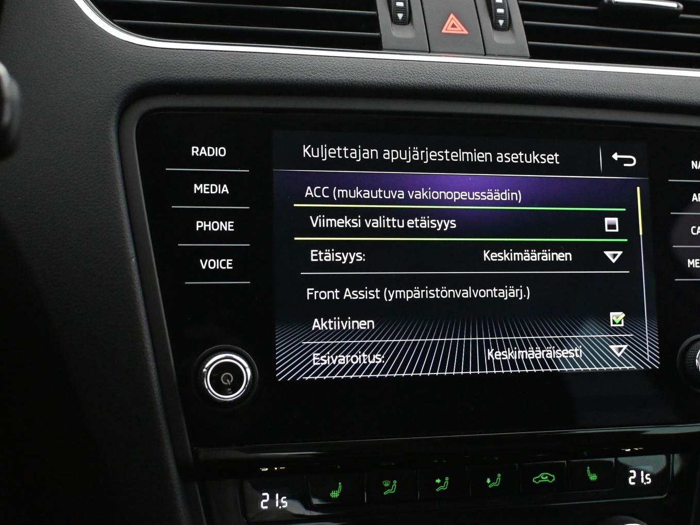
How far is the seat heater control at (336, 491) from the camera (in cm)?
41.8
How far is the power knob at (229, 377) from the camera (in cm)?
38.6
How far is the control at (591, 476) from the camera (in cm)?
45.0
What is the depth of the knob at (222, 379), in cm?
38.6
